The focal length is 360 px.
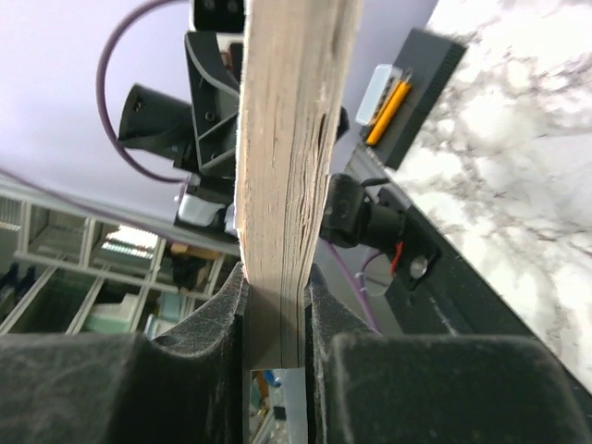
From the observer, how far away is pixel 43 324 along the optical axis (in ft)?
7.794

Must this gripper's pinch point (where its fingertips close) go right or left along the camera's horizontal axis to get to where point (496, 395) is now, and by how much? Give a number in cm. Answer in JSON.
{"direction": "right", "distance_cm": 2.3}

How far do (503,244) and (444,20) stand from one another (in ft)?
1.343

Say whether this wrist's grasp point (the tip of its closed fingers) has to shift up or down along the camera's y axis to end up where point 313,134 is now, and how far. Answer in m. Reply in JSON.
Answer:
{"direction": "up", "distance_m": 0.045}

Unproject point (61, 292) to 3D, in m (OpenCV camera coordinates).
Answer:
(-1.644, 0.472, 2.483)

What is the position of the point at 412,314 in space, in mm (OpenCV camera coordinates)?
(142, 112, 455)

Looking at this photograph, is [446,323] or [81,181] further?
[81,181]

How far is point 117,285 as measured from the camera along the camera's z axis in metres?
2.504

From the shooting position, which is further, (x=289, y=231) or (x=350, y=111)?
(x=350, y=111)

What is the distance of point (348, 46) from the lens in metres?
0.091

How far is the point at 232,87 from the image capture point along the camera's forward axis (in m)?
0.217

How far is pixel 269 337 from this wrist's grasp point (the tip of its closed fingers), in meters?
0.035

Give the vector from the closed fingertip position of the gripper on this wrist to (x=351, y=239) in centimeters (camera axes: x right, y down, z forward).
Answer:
(7.7, 0.0, 33.9)

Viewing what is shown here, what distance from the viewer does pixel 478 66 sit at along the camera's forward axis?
1.525ft

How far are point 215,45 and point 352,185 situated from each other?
0.268 meters

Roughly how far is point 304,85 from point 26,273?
3.069m

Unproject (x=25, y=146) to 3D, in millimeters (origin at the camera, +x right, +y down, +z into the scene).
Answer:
(-518, -148, 678)

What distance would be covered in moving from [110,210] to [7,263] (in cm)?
234.7

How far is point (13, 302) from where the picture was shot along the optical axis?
2.425 m

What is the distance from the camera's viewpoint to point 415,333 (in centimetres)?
43.9

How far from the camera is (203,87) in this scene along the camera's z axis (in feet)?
0.820

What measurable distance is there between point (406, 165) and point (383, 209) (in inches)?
4.11

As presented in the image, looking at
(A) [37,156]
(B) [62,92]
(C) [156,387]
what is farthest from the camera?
(A) [37,156]

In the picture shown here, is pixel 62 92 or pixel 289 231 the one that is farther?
pixel 62 92

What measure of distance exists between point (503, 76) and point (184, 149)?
1.212ft

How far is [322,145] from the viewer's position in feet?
0.340

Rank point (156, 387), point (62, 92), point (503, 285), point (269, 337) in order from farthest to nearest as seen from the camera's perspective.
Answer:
1. point (62, 92)
2. point (503, 285)
3. point (269, 337)
4. point (156, 387)
